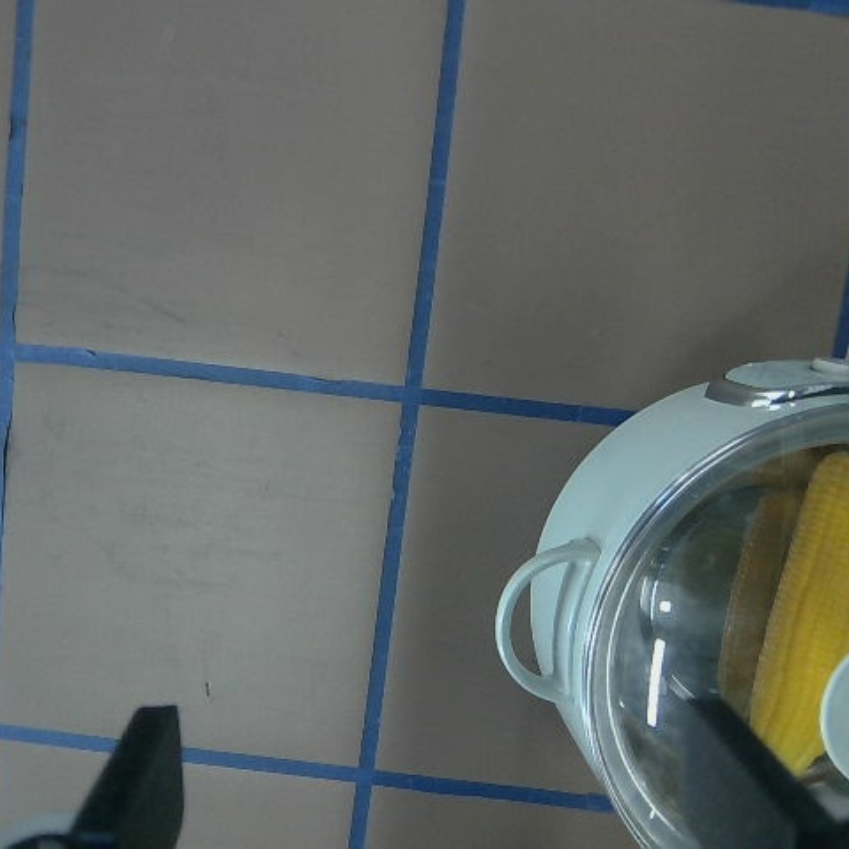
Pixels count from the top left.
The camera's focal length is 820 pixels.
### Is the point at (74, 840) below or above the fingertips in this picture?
below

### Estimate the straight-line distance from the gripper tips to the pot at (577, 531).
25.3 centimetres

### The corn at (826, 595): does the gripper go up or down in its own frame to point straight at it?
down

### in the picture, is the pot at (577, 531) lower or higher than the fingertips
higher

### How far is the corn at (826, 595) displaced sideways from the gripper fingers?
21.1 centimetres right

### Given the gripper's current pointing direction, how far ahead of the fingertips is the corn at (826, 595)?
22.7 centimetres

